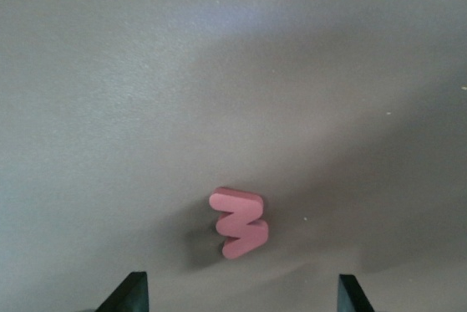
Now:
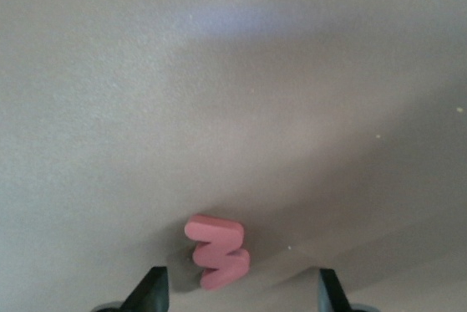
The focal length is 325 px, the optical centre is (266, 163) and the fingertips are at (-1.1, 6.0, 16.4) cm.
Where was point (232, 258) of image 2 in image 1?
[253, 228]
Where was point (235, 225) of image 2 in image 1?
[255, 197]
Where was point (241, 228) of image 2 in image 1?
[260, 200]
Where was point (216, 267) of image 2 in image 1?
[238, 236]
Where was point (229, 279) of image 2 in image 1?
[249, 248]
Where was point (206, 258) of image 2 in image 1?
[228, 228]
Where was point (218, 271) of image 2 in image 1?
[239, 240]
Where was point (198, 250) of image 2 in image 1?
[221, 220]
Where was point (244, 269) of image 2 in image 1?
[264, 238]
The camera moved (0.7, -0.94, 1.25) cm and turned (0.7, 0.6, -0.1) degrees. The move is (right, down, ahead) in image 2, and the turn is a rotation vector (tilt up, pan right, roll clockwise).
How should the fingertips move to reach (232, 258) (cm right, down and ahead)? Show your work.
Same point in image 1: (253, 228)
Lens distortion: small
Without the rotation = (253, 228) rotated by (-0.7, -0.6, 0.1) degrees = (249, 232)
Shift in y = 232 - 258 = -26 px
Pixels from centre = 232 - 163 = 69 px
Depth = (focal length × move down - pixels from centre × move ahead) / shift = (325 × (-0.94) - 69 × 1.25) / (-26) = (-305.5 - 86.25) / (-26) = -391.75 / (-26) = 15.1 cm
Right of the camera = (x - centre x) × depth / focal length = (232 - 266) × 15.1 / 325 = -1.6 cm
Down from the camera = (y - centre y) × depth / focal length = (258 - 163) × 15.1 / 325 = 4.4 cm
Offset = (right, down, depth) - fingertips = (-1.6, 4.4, 15.1) - (-1.1, 6.0, 16.4) = (-0.5, -1.6, -1.3) cm
Between the fingers? maybe
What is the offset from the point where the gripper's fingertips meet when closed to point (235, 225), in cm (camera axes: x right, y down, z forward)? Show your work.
Same point in image 1: (255, 197)
Lens distortion: small
Without the rotation = (255, 197) rotated by (-0.7, -0.6, 0.1) degrees = (252, 201)
Shift in y = 201 - 225 = -24 px
Pixels from centre = 201 - 163 = 38 px
Depth = (focal length × move down - pixels from centre × move ahead) / shift = (325 × (-0.94) - 38 × 1.25) / (-24) = (-305.5 - 47.5) / (-24) = -353 / (-24) = 14.7 cm
Right of the camera = (x - centre x) × depth / focal length = (235 - 266) × 14.7 / 325 = -1.4 cm
Down from the camera = (y - centre y) × depth / focal length = (225 - 163) × 14.7 / 325 = 2.8 cm
Offset = (right, down, depth) - fingertips = (-1.4, 2.8, 14.7) - (-1.1, 6.0, 16.4) = (-0.3, -3.2, -1.7) cm
Between the fingers? no
